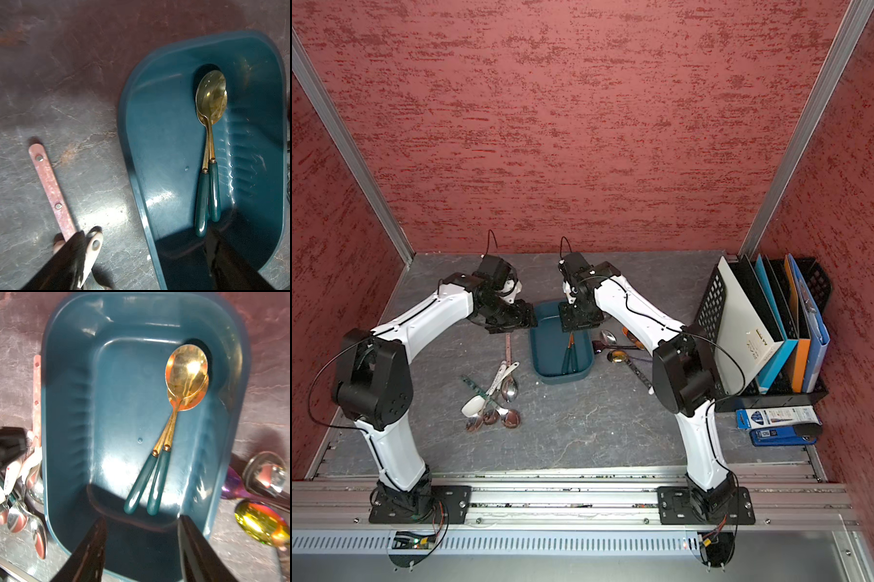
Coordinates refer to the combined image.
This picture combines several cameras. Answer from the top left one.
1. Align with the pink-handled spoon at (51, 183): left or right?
left
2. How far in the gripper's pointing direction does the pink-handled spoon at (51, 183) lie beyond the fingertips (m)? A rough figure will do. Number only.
0.06
